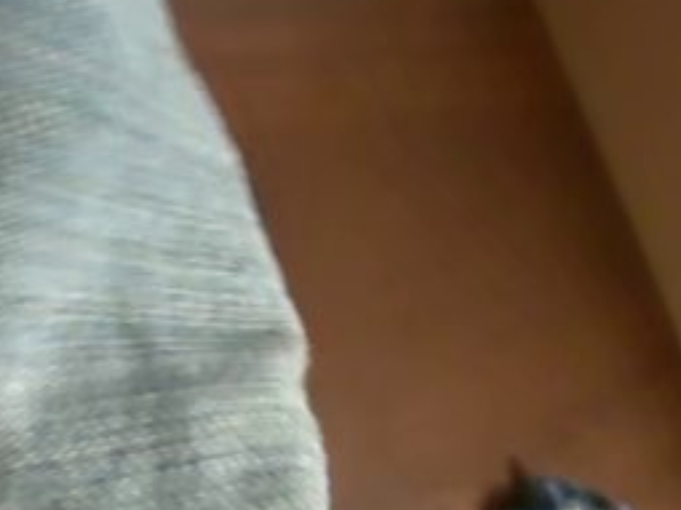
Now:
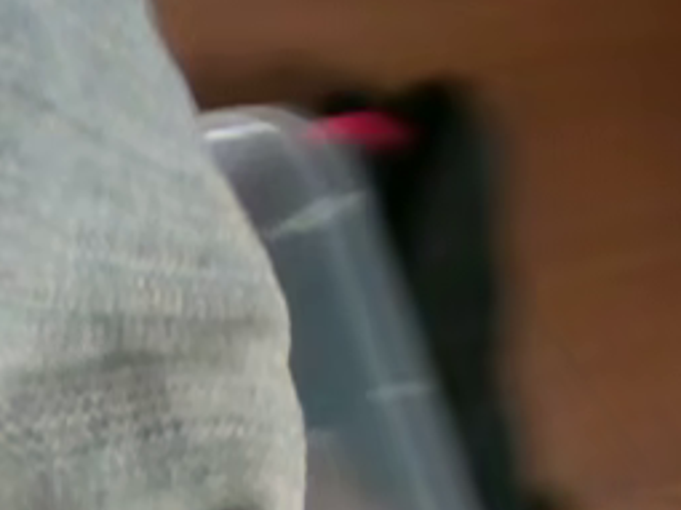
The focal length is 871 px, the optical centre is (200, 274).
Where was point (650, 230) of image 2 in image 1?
[398, 280]
